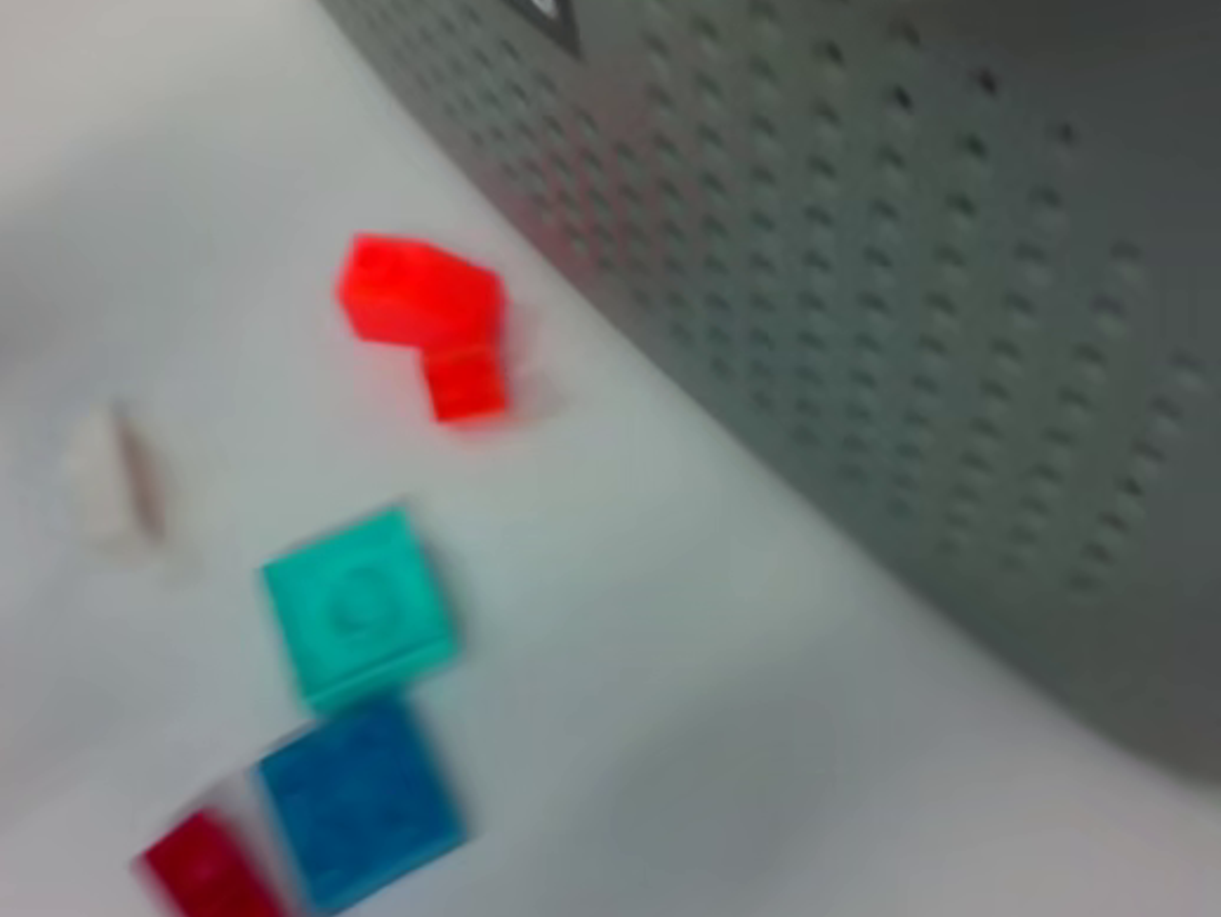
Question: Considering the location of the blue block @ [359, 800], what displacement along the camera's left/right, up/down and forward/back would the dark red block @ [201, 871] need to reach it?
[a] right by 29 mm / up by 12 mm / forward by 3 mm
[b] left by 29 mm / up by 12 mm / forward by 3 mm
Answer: a

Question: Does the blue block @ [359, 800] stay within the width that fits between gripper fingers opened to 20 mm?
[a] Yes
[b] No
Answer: b

